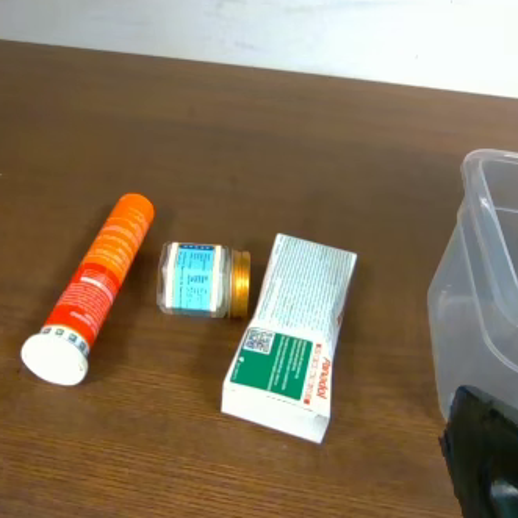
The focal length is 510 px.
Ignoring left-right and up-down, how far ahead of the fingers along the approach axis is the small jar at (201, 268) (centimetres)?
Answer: 17.6 cm more.
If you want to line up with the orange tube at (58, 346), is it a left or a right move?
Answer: Confirmed: left.
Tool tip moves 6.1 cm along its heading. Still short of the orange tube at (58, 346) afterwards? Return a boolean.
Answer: True
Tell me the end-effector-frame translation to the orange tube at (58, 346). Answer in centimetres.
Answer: It's 7.2 cm to the left, 8.8 cm down and 13.2 cm forward.
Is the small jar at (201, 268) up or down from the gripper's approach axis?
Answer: In the tool frame, the vertical direction toward the small jar at (201, 268) is down.
